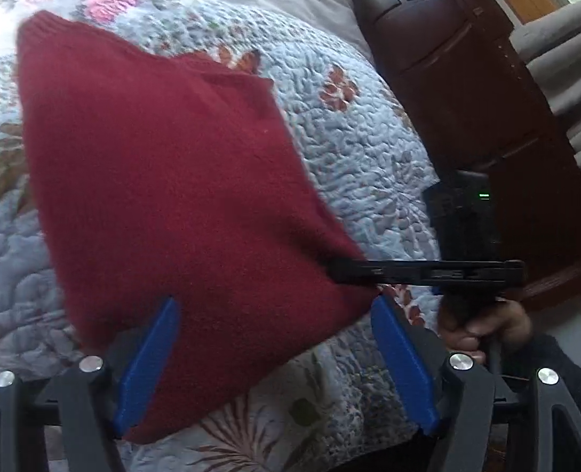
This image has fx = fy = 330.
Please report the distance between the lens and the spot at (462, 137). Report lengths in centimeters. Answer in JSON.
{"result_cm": 82.7}
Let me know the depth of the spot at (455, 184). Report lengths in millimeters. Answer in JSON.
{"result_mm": 247}
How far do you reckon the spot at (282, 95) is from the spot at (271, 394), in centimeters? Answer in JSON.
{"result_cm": 35.6}
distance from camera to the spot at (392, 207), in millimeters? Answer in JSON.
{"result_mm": 466}
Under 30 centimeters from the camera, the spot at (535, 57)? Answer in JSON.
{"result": false}
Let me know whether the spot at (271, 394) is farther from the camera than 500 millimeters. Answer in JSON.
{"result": false}
